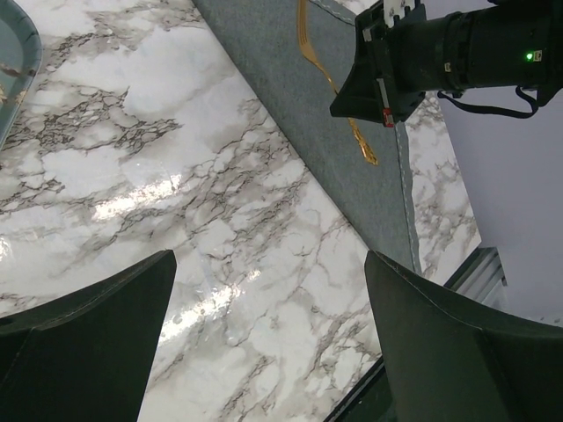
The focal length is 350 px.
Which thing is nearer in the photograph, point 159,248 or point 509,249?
point 159,248

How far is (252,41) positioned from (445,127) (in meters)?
0.46

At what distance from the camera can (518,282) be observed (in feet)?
2.42

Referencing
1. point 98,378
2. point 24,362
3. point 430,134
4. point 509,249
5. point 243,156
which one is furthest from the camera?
point 509,249

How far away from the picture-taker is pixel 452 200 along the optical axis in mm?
674

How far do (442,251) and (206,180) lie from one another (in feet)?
1.54

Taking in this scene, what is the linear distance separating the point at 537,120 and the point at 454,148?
150 millimetres

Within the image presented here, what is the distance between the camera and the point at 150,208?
0.32 meters

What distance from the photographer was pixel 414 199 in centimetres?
59.3

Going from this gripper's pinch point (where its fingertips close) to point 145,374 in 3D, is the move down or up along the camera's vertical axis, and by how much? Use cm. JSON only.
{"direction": "down", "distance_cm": 3.6}

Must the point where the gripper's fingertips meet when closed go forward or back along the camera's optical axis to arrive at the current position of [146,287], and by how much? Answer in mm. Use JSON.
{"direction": "back", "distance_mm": 30}

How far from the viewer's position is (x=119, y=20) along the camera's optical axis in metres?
0.32

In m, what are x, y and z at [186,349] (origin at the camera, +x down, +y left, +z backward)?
(0.126, 0.091, -0.323)

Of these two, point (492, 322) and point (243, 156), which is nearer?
point (492, 322)

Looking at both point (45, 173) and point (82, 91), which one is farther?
point (82, 91)

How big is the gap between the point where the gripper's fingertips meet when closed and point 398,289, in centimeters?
5.9

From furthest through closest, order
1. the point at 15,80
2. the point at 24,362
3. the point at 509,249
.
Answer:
the point at 509,249, the point at 15,80, the point at 24,362

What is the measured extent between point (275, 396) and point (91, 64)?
378 mm

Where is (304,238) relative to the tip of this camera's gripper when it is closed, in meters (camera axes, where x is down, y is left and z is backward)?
(0.010, -0.032, -0.280)

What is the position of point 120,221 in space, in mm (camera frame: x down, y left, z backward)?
(5, 144, -301)

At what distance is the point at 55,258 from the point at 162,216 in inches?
3.61

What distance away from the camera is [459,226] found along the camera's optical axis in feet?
2.23

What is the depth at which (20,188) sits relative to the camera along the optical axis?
26.0 centimetres

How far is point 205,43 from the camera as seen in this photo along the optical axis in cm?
37.6

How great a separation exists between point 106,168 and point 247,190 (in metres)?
0.14

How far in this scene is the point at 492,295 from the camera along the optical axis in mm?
724

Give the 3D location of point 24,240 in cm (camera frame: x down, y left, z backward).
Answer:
(1.9, 19.7, -25.8)
